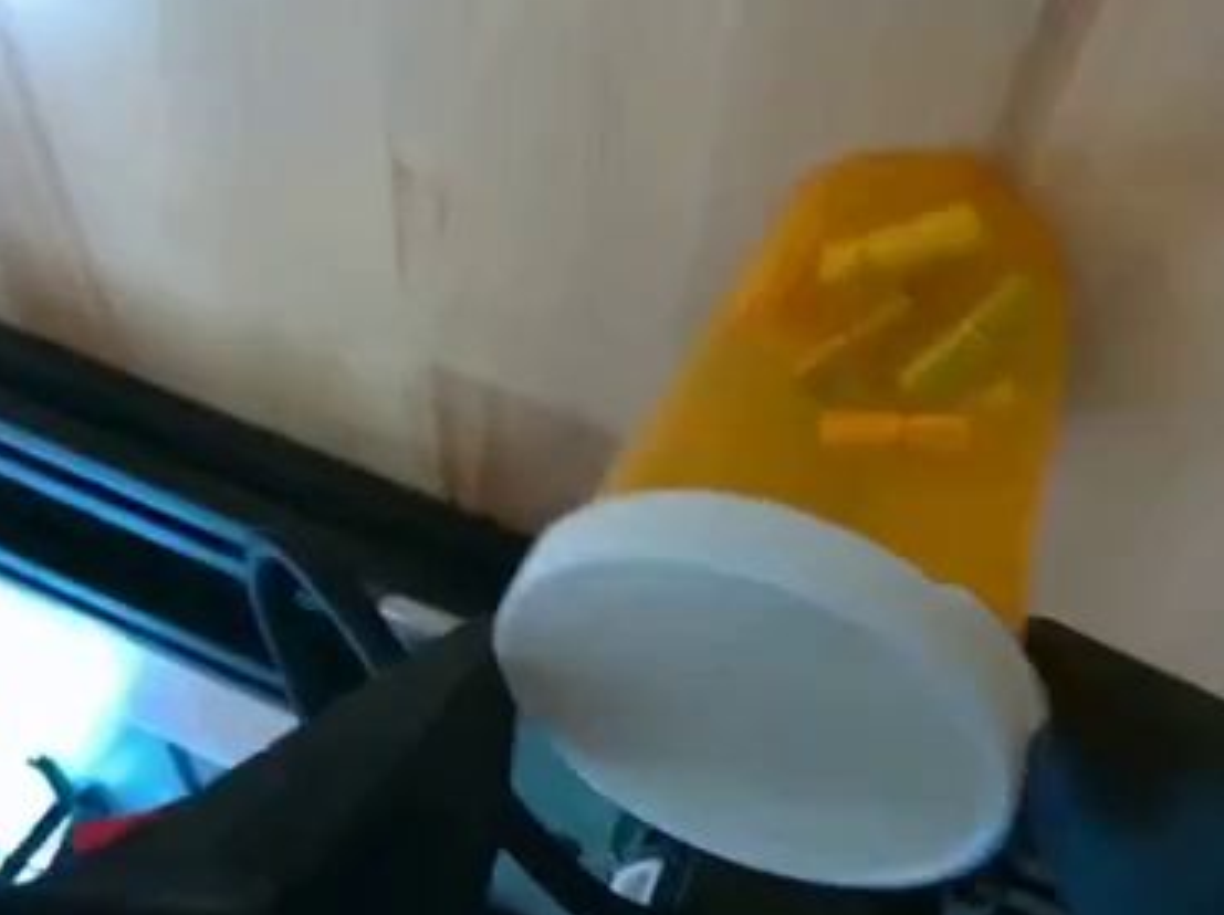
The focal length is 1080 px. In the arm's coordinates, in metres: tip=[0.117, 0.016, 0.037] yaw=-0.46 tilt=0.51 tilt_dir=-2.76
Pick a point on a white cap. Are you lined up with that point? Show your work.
White cap: pixel (764, 691)
Going straight down, the gripper lands at: (884, 357)
Gap right in the picture ≈ 0.004 m
Gap up in the picture ≈ 0.017 m (as if seen from straight overhead; perspective puts the point's pixel below the landing spot)
Picture right, in the arm's axes = (cos(yaw), sin(yaw)) = (cos(-0.46), sin(-0.46)) = (0.896, -0.444)
Picture up, in the arm's axes = (-sin(yaw), cos(yaw)) = (0.444, 0.896)
Move = gap right * picture right + gap up * picture up = 0.004 * (0.896, -0.444) + 0.017 * (0.444, 0.896) = (0.011, 0.013) m
Goal = tip + move = (0.117, 0.016) + (0.011, 0.013) = (0.128, 0.029) m
Distance to move = sqrt(0.011^2 + 0.013^2) = 0.017 m
Lined up (within 0.02 m)? 0.017 < 0.02, so yes
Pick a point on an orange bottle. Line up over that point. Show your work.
Orange bottle: pixel (874, 396)
Going straight down, the gripper lands at: (884, 357)
Gap right in the picture ≈ 0.005 m
Gap up in the picture ≈ 0.027 m (as if seen from straight overhead; perspective puts the point's pixel below the landing spot)
Picture right, in the arm's axes = (cos(yaw), sin(yaw)) = (cos(-0.46), sin(-0.46)) = (0.896, -0.444)
Picture up, in the arm's axes = (-sin(yaw), cos(yaw)) = (0.444, 0.896)
Move = gap right * picture right + gap up * picture up = 0.005 * (0.896, -0.444) + 0.027 * (0.444, 0.896) = (0.016, 0.022) m
Goal = tip + move = (0.117, 0.016) + (0.016, 0.022) = (0.133, 0.038) m
Distance to move = sqrt(0.016^2 + 0.022^2) = 0.027 m
Lined up before the move (within 0.02 m)? 0.027 >= 0.02, so no
